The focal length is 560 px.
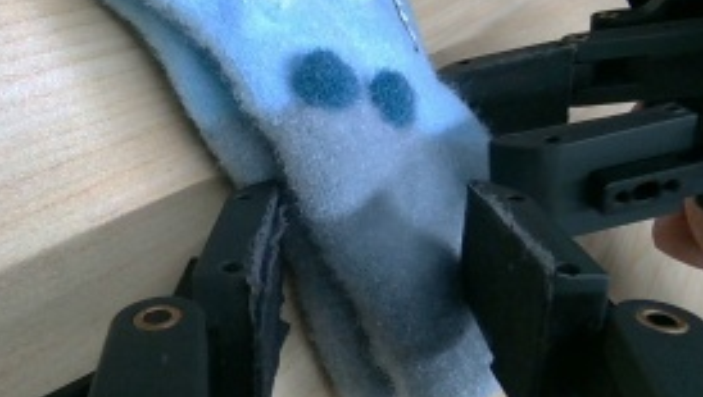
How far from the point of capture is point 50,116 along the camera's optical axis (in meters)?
0.089

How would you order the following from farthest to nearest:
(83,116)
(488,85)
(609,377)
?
1. (488,85)
2. (83,116)
3. (609,377)

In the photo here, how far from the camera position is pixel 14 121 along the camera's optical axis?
0.278ft

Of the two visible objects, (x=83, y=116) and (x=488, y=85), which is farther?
(x=488, y=85)

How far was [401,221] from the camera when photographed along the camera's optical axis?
109 mm

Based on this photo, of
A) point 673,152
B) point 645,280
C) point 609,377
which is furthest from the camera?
point 645,280

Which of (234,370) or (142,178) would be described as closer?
(234,370)

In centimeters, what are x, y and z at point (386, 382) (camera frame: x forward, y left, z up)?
(11.0, -0.7, -3.6)

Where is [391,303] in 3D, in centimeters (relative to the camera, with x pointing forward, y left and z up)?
(10.5, -0.7, -2.0)

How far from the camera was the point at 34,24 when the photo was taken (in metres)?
0.091

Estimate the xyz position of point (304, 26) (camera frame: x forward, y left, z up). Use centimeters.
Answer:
(10.6, 0.9, 3.3)

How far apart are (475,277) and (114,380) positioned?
0.058m

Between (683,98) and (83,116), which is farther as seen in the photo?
(683,98)

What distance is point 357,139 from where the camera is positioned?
0.107m

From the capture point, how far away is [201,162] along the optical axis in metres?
0.107

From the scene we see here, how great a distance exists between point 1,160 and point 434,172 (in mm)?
79

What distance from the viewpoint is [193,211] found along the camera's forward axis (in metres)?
0.103

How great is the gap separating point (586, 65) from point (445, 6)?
5.8cm

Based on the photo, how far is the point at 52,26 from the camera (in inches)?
3.67

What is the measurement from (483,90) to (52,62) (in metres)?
0.106

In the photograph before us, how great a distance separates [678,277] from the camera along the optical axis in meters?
0.288

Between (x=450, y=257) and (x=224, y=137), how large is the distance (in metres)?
0.048

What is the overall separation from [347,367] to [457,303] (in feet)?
0.086
